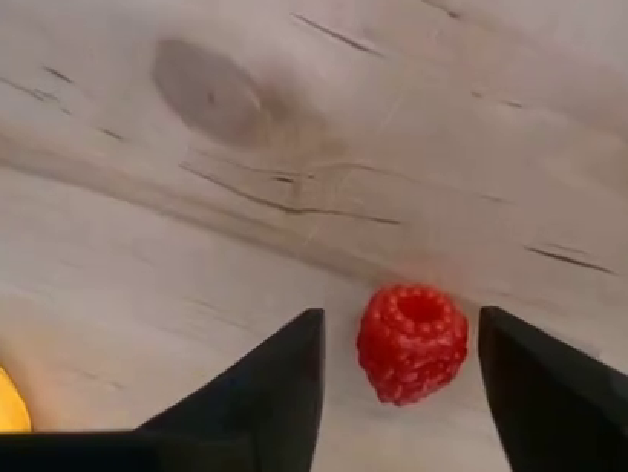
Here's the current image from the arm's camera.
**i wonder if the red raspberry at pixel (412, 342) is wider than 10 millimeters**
yes

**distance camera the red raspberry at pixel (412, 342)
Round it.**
10 centimeters

